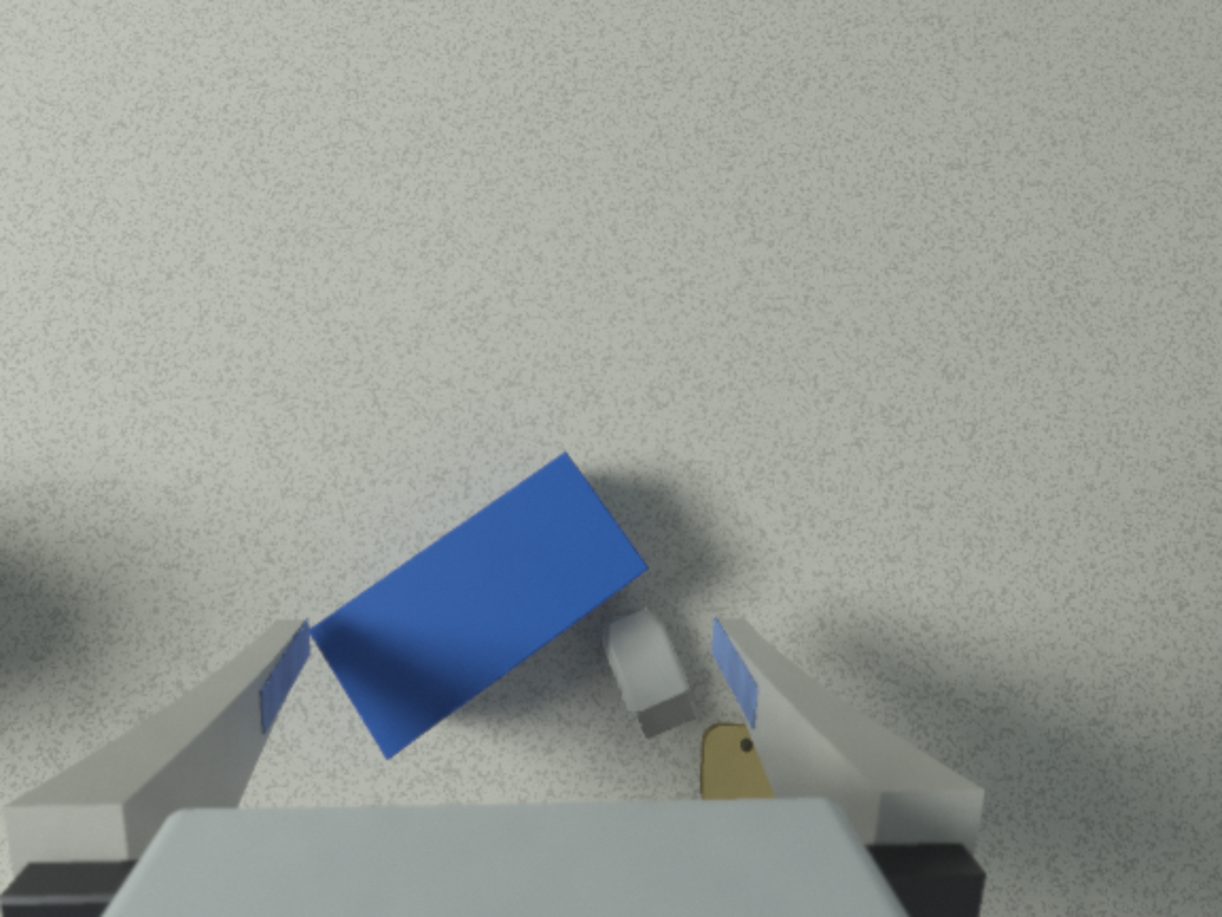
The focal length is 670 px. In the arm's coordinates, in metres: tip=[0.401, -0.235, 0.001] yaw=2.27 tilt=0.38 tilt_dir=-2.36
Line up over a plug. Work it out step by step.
Plug: pixel (648, 671)
Spot straight below the gripper: (514, 632)
Offset right in the picture ≈ 0.037 m
Offset up in the picture ≈ -0.013 m
Picture right, in the arm's axes = (cos(yaw), sin(yaw)) = (cos(2.27), sin(2.27)) = (-0.644, 0.765)
Picture up, in the arm's axes = (-sin(yaw), cos(yaw)) = (-0.765, -0.644)
Move = offset right · picture right + offset up · picture up = 0.037 · (-0.644, 0.765) + (-0.013) · (-0.765, -0.644) = (-0.014, 0.037) m
Target = tip + move = (0.401, -0.235) + (-0.014, 0.037) = (0.387, -0.198) m
Length of the move = √((-0.014)² + 0.037²) = 0.040 m
Lined up before moving (within 0.02 m)? 0.040 ≥ 0.02, so no
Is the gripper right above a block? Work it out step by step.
Block: pixel (476, 603)
Spot straight below the gripper: (514, 632)
Offset right in the picture ≈ -0.010 m
Offset up in the picture ≈ 0.007 m
Picture right, in the arm's axes = (cos(yaw), sin(yaw)) = (cos(2.27), sin(2.27)) = (-0.644, 0.765)
Picture up, in the arm's axes = (-sin(yaw), cos(yaw)) = (-0.765, -0.644)
Move = offset right · picture right + offset up · picture up = -0.010 · (-0.644, 0.765) + 0.007 · (-0.765, -0.644) = (0.001, -0.012) m
Target = tip + move = (0.401, -0.235) + (0.001, -0.012) = (0.402, -0.247) m
Length of the move = √(0.001² + (-0.012)²) = 0.012 m
Lined up (within 0.02 m)? 0.012 < 0.02, so yes
